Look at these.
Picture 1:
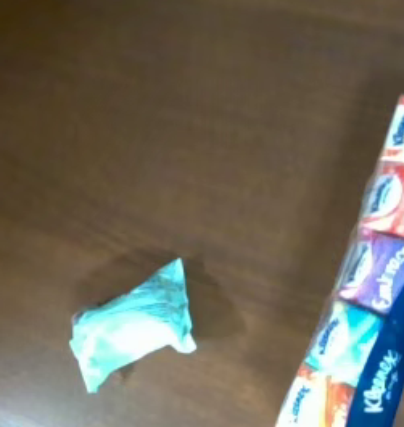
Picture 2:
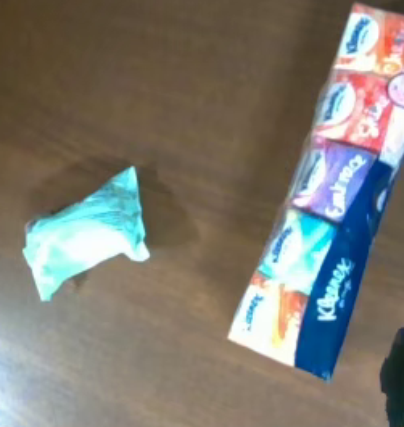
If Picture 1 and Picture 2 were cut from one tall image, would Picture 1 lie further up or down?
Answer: up
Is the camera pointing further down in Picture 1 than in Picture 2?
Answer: no
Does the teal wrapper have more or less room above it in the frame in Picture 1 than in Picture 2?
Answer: more
